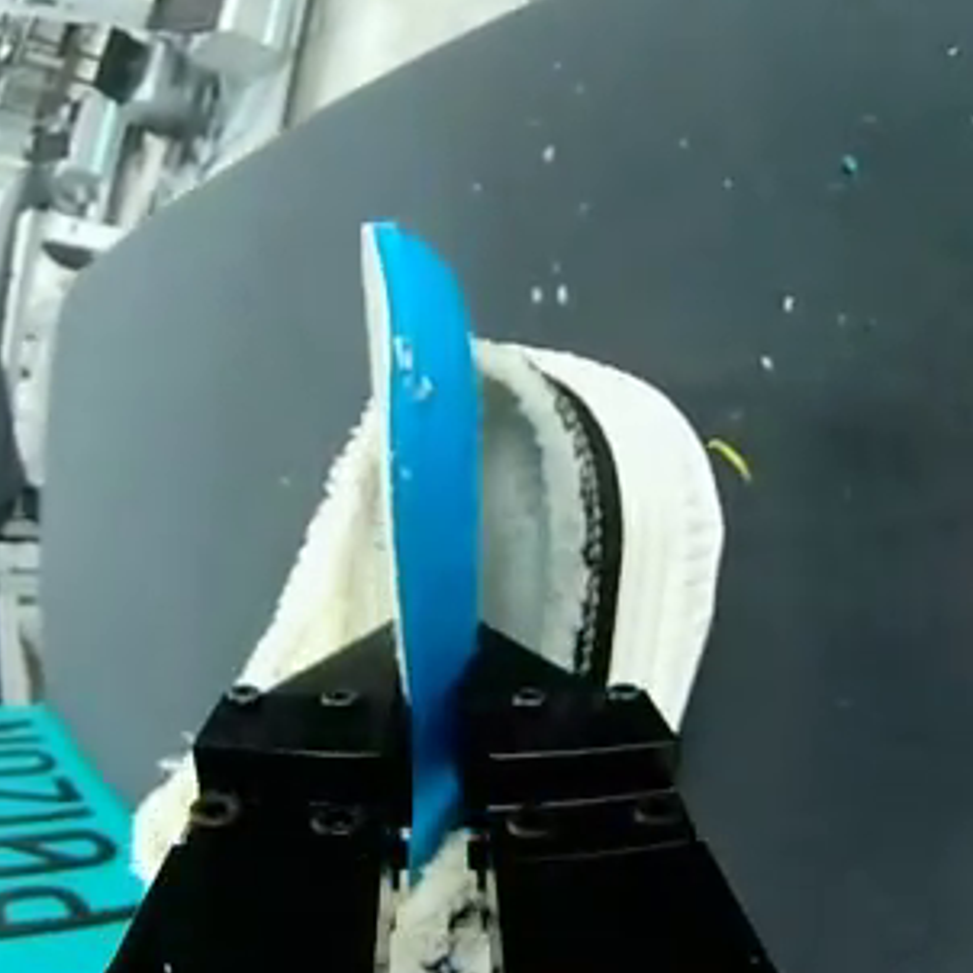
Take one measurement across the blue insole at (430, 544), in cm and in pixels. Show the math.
True span ≈ 1.2 cm
Opposite edges: (395, 547), (482, 540)
Span in pixels = √((482 - 395)² + (547 - 540)²) = 87 px
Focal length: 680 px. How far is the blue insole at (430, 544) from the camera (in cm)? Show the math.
Depth = focal length × true span / span in pixels = 680 × 1.2 / 87 = 9.4 cm
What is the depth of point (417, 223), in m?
0.229
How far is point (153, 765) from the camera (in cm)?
33.8
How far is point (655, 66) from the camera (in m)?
0.168
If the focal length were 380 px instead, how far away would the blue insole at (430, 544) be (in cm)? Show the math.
Depth = focal length × true span / span in pixels = 380 × 1.2 / 87 = 5.2 cm
